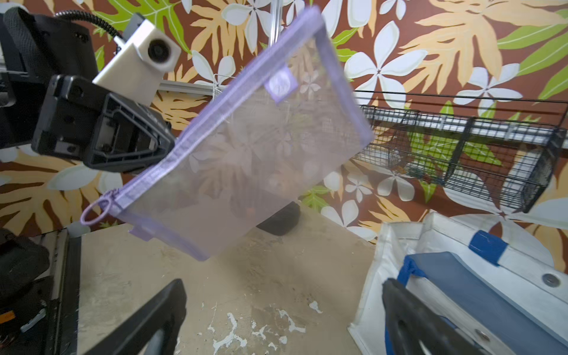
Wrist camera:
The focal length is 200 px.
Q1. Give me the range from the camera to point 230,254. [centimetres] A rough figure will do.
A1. That's 55cm.

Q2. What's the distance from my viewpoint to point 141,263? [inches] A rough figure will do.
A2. 20in or so.

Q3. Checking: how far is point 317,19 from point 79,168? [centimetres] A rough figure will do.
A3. 75cm

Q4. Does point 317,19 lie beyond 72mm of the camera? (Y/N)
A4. Y.

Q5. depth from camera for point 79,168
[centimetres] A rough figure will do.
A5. Maybe 57cm.

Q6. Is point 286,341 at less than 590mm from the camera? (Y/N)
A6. Y.

